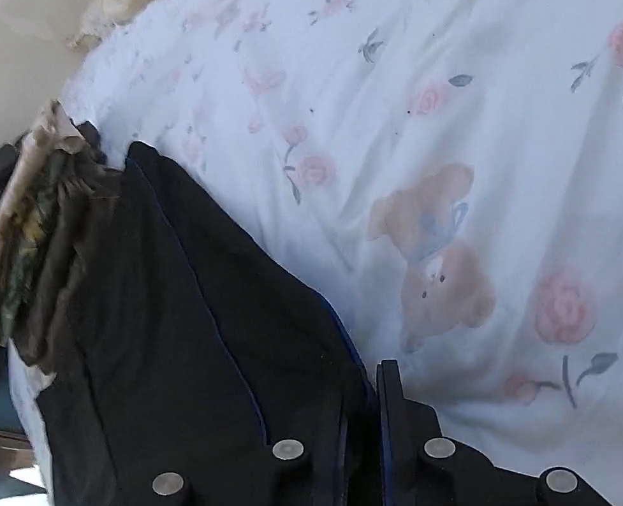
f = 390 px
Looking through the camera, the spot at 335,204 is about 0.17 m away.
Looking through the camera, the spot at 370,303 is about 0.15 m away.
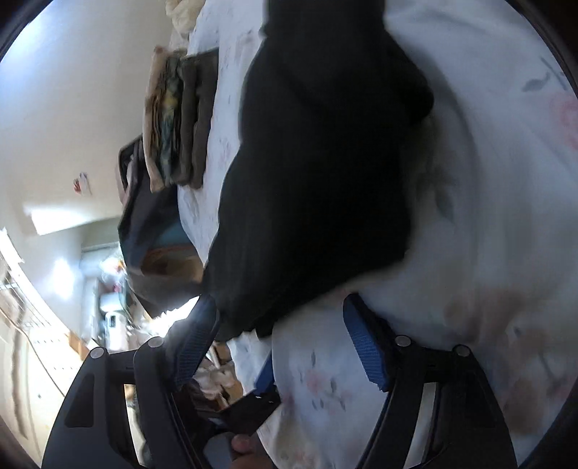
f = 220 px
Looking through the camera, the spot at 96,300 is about 2.24 m away.
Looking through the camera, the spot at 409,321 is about 0.08 m away.
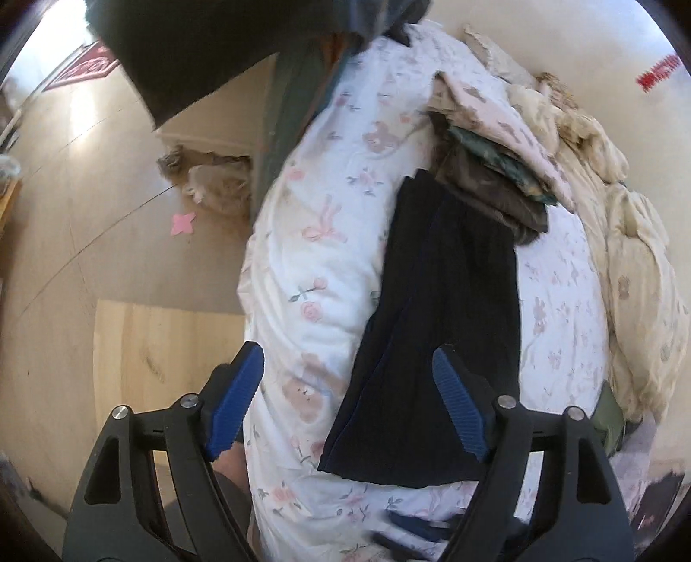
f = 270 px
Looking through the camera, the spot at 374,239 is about 0.29 m away.
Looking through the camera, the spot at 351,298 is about 0.25 m away.
